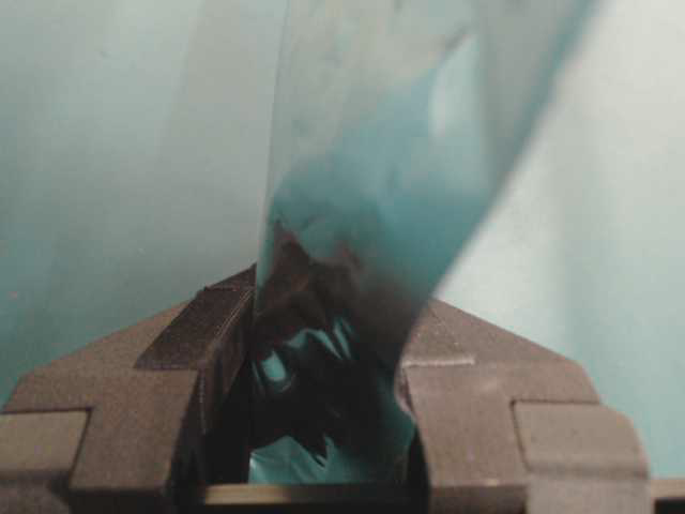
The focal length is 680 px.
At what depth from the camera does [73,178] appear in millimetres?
193

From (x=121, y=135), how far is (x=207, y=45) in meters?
0.045

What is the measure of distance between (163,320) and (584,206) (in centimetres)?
14.7

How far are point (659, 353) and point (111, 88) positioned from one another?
17.9cm

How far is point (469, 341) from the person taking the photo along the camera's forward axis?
0.108 meters

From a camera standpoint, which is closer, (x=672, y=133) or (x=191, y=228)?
(x=191, y=228)

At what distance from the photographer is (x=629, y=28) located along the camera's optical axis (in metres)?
0.258

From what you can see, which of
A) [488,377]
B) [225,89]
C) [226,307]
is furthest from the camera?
[225,89]

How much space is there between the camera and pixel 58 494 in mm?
81

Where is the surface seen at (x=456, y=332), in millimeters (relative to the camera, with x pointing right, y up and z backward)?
(21, -13, -112)

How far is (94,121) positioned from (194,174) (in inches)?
1.37

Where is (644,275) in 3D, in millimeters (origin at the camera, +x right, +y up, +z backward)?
(94, -6, -203)

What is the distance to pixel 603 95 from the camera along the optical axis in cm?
23.8

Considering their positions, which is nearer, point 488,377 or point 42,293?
point 488,377

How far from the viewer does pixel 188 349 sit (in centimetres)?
10.5

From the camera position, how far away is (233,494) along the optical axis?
9.0 centimetres

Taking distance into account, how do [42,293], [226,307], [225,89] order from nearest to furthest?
[226,307]
[42,293]
[225,89]

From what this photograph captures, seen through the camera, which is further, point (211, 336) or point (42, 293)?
point (42, 293)

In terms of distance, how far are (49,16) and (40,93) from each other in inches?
1.32

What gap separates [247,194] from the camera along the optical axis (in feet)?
0.648

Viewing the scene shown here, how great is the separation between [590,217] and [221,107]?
119 millimetres

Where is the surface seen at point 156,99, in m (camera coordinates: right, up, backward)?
(-0.053, 0.048, -0.210)

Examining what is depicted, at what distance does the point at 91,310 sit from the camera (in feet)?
0.573
